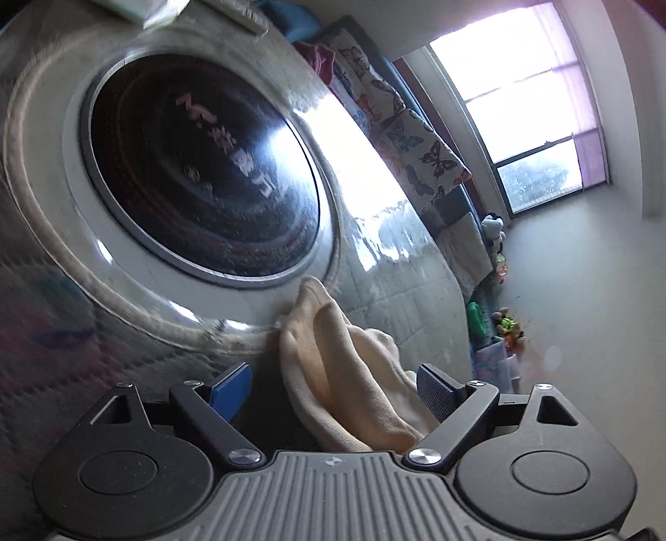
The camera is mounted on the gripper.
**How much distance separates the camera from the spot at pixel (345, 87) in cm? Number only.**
131.8

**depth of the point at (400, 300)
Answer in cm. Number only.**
36.7

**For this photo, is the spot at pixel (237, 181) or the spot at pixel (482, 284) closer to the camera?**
spot at pixel (237, 181)

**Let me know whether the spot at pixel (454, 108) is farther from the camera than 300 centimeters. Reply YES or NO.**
NO

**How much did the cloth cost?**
The photo can't show what the cloth cost.

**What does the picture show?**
A gripper holds or hovers by a cream cloth on a plastic-covered table with a round black glass panel, in a room with a window and a sofa.

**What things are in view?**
A gripper, a cream cloth, a covered table with a round black panel, a sofa with butterfly-patterned fabric, a window, and some toys on the floor.

